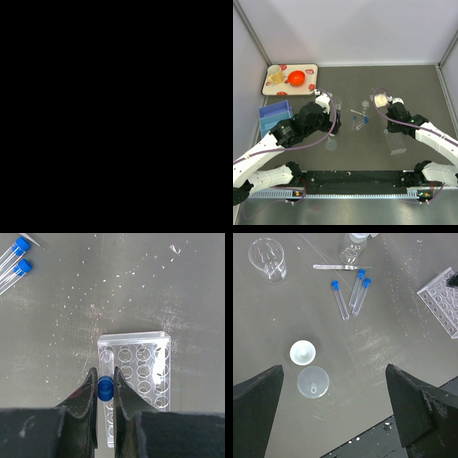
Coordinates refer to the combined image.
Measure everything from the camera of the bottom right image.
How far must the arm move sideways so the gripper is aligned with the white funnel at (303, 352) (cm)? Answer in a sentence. Centering the tool tip on the white funnel at (303, 352) calls for a sideways translation of 5.7 cm left.
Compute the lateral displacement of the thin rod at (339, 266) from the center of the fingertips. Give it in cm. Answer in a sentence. The side offset from the fingertips to the thin rod at (339, 266) works out to 1.0 cm right.
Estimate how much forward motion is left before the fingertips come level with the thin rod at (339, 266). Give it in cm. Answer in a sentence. The fingertips would draw even with the thin rod at (339, 266) after a forward move of 29.7 cm.
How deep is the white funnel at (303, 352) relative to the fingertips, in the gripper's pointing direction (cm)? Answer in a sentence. Only counting the approach direction, the white funnel at (303, 352) is forward of the fingertip plane by 12.9 cm.
